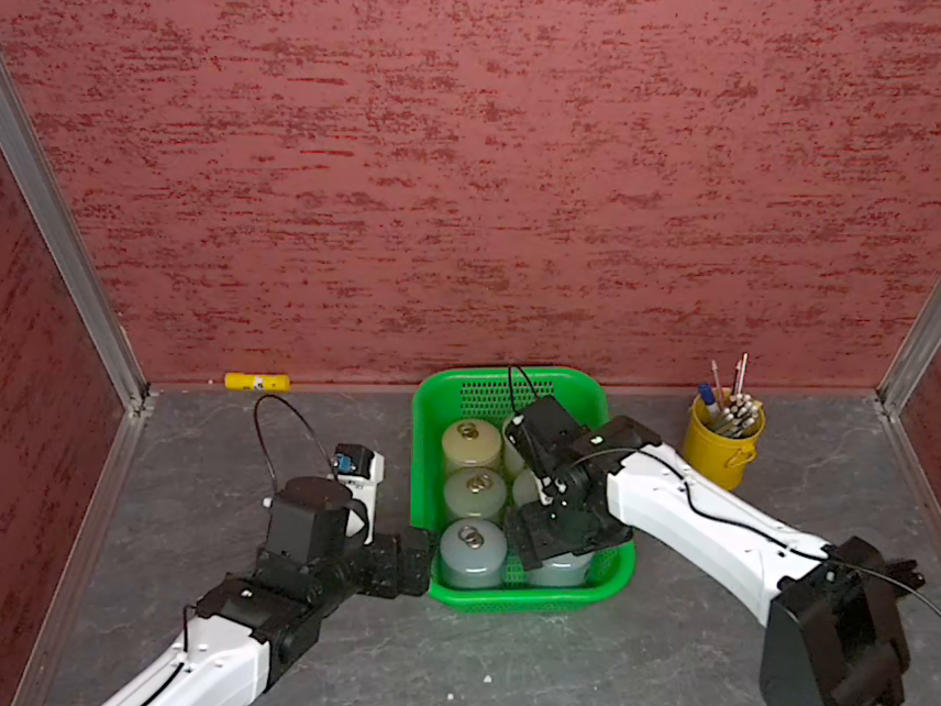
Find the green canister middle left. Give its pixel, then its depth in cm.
(473, 493), 99.7 cm
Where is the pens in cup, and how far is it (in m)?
(734, 414), 0.976 m
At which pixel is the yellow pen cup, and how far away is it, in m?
(727, 458), 1.051 m
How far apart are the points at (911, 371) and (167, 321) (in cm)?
113.1
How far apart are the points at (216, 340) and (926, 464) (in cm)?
108.7
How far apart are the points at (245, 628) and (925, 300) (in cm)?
104.3
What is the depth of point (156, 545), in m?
1.055
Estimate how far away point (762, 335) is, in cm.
118.7
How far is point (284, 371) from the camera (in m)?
1.255
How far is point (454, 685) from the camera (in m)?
0.933
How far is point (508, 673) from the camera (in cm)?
93.8
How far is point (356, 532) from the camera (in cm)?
72.0
